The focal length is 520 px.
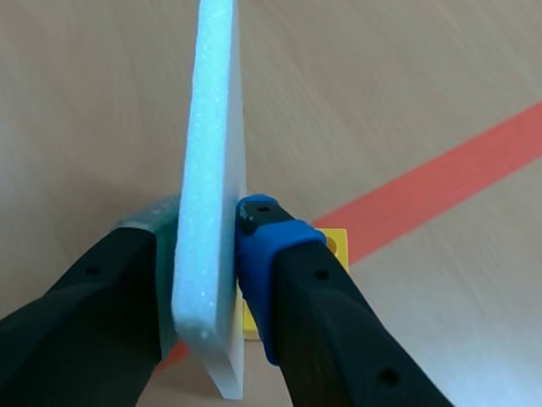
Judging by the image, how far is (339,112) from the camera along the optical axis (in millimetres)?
217

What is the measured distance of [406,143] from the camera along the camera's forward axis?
21.3cm

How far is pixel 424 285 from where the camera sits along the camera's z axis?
18.9 centimetres

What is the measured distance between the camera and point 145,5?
9.07 inches

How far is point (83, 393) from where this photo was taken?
0.264 feet

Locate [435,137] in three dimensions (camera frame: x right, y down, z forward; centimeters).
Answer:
(6.9, -2.8, 21.6)

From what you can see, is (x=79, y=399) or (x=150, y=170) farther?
(x=150, y=170)

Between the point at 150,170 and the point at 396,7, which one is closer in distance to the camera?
the point at 150,170

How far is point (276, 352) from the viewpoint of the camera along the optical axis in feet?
0.34

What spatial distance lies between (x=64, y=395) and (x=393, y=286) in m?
0.14

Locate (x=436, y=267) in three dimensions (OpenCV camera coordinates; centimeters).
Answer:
(6.2, 2.4, 19.2)

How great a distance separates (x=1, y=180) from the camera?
7.51 inches

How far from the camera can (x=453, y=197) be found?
205 millimetres

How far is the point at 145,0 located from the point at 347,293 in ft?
0.64

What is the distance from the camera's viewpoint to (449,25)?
242 millimetres

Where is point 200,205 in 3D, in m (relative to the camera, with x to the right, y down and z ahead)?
(-0.012, 0.000, 0.085)

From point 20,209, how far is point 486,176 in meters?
0.18

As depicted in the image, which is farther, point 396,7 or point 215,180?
point 396,7

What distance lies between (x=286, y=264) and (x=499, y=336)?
12.7 cm

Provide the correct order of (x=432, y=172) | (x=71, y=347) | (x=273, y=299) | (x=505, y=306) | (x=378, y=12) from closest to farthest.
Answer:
(x=71, y=347) → (x=273, y=299) → (x=505, y=306) → (x=432, y=172) → (x=378, y=12)

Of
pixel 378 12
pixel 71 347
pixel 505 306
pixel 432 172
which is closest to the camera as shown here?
pixel 71 347

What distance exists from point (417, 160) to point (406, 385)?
15.8cm

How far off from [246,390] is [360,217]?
0.08 meters
